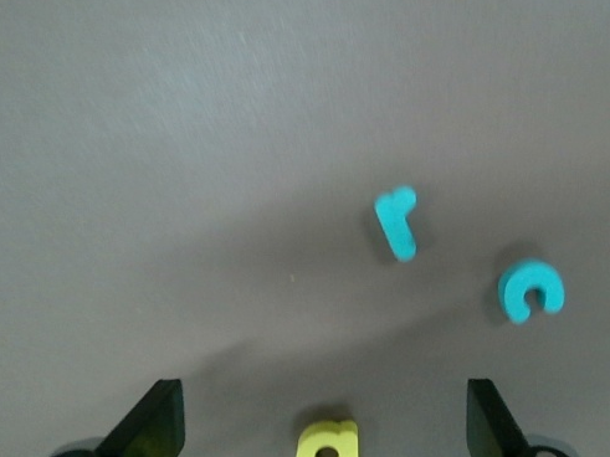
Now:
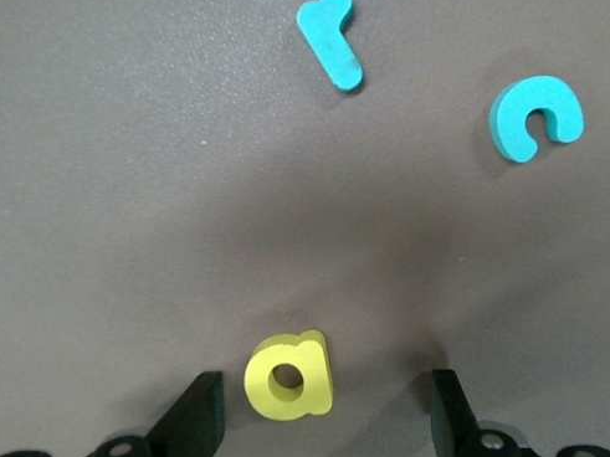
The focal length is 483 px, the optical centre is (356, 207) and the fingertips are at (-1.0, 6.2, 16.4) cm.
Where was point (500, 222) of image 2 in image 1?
[496, 359]
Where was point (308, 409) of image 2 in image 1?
out of view
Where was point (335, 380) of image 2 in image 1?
out of view
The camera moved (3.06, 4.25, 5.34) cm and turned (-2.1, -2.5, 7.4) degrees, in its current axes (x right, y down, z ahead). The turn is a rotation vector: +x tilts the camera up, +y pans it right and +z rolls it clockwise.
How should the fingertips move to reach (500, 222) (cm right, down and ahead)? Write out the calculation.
Same point in image 1: (496, 359)
Lens distortion: small
With the camera's turn undone = (496, 359) rotated by (2.1, 2.5, -7.4) degrees = (535, 321)
Disparity in y = 321 − 222 = 99 px
Pixels from centre = 321 − 207 = 114 px
Depth = (focal length × move down − pixels from centre × move ahead) ÷ disparity = (483 × 4.25 − 114 × 5.34) ÷ 99 = (2052.75 − 608.76) ÷ 99 = 1443.99 ÷ 99 = 14.6 cm
Right of the camera = (x − centre x) × depth ÷ focal length = (500 − 356) × 14.6 ÷ 483 = 4.4 cm
Down from the camera = (y − centre y) × depth ÷ focal length = (222 − 207) × 14.6 ÷ 483 = 0.5 cm
Offset = (right, down, depth) − fingertips = (4.4, 0.5, 14.6) − (-1.0, 6.2, 16.4) = (5.4, -5.7, -1.8) cm
Is that point where the fingertips would close? no
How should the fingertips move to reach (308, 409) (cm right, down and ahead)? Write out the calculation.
Same point in image 1: out of view, so can't triangulate
Depth ≈ 14.4 cm
Right of the camera = (x − centre x) × depth ÷ focal length = (308 − 356) × 14.4 ÷ 483 = -1.4 cm
Down from the camera = (y − centre y) × depth ÷ focal length = (409 − 207) × 14.4 ÷ 483 = 6.0 cm
Offset = (right, down, depth) − fingertips = (-1.4, 6.0, 14.4) − (-1.0, 6.2, 16.4) = (-0.4, -0.2, -2.0) cm
Is that point where the fingertips would close? yes
